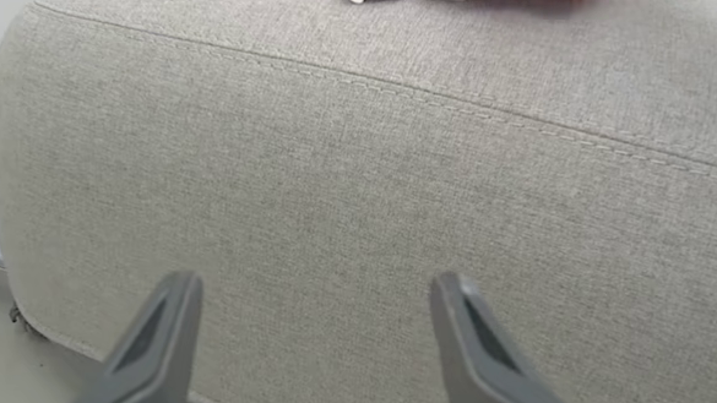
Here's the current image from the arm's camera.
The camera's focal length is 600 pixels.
**Question:** What's the as-the-crow-flies distance from the point at [229, 156] to the seat at [532, 227]?
**Answer:** 5.5 inches

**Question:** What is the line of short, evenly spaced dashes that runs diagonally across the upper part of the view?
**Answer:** It is a row of stitching along a seam.

**Question:** So which is further, the point at [342, 238] or the point at [80, 327]?
**Answer:** the point at [80, 327]

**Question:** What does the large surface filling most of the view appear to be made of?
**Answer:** Woven fabric

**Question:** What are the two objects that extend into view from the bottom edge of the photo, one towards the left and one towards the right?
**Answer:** They are the two fingers of a gripper.

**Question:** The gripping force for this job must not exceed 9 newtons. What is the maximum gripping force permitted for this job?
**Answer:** 9 newtons

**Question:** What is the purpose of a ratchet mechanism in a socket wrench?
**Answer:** It allows the handle to swing back freely while turning the fastener in only one direction.

